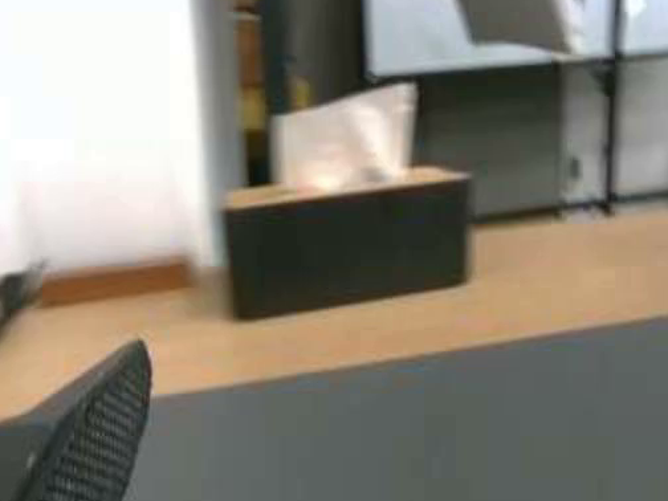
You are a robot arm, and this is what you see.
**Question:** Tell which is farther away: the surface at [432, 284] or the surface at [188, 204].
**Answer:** The surface at [188, 204]

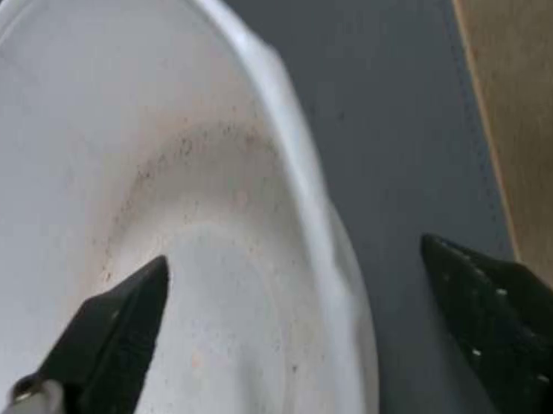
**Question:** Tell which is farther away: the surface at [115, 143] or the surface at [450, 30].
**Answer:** The surface at [115, 143]

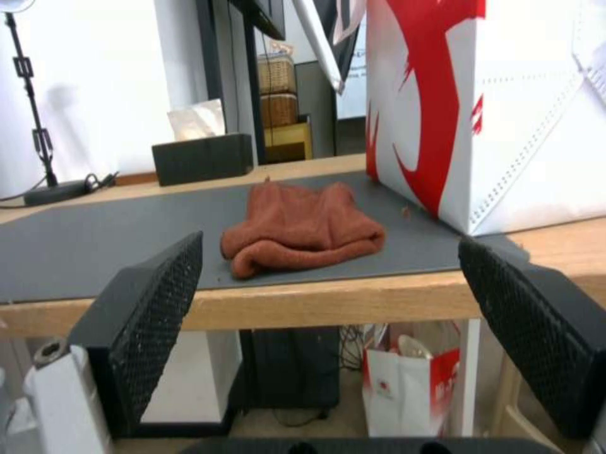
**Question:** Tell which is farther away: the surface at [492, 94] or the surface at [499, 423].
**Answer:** The surface at [499, 423]

